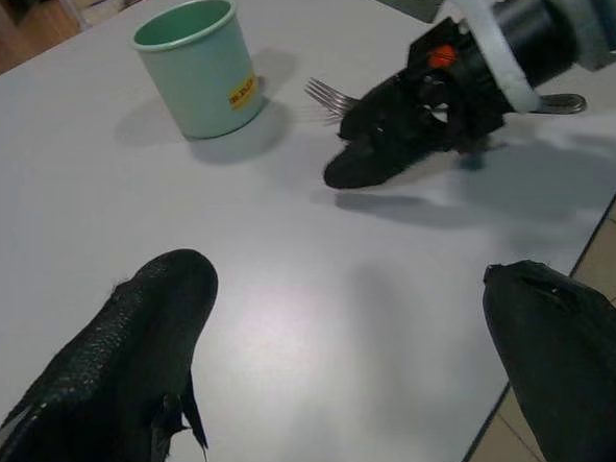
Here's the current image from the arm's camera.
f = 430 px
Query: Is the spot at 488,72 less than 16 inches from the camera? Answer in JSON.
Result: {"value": true}
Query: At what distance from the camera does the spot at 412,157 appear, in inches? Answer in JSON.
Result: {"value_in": 9.3}
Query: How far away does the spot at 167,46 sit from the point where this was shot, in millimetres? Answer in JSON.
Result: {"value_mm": 278}
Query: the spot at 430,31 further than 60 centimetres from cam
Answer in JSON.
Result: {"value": false}
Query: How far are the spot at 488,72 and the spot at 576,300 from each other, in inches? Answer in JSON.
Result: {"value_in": 6.3}
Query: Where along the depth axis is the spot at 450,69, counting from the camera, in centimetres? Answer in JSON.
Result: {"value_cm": 20.9}
